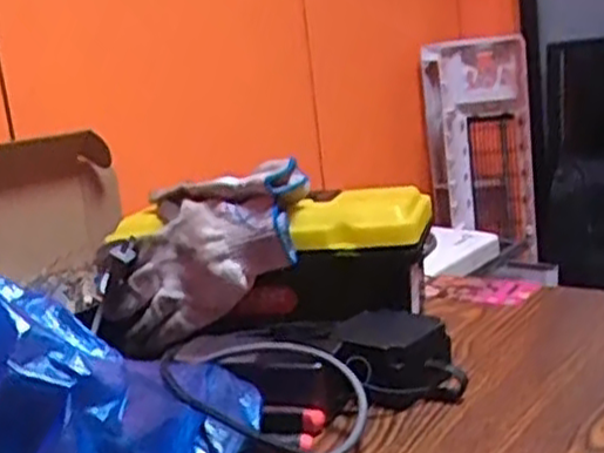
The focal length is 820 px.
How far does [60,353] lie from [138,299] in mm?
334

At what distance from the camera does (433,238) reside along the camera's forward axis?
48.82 inches

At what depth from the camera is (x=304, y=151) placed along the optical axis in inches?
77.41

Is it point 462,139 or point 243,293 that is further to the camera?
point 462,139

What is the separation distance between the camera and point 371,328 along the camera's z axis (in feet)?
1.997

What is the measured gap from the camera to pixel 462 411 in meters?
0.584

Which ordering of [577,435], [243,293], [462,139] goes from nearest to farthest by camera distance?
1. [577,435]
2. [243,293]
3. [462,139]

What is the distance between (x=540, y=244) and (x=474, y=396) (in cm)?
92.5

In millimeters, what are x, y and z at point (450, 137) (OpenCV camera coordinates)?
(255, -152, 1406)

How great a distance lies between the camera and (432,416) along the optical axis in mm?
585

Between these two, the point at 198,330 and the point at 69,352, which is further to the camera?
the point at 198,330

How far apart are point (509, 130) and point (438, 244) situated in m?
0.236

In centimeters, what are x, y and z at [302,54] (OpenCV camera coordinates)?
(0.0, -34.1, 162.7)

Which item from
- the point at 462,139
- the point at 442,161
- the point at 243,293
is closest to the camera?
the point at 243,293

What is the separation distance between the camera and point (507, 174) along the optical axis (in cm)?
140.0

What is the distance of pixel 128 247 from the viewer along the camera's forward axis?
742mm

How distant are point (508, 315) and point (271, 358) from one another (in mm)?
249

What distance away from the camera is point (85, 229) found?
3.185ft

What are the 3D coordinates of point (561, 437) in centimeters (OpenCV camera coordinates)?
(17.1, 13.9, 54.4)

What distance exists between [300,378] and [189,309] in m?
0.172

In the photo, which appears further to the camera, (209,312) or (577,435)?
(209,312)

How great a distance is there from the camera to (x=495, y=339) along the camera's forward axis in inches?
27.13

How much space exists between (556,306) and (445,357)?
0.597 ft
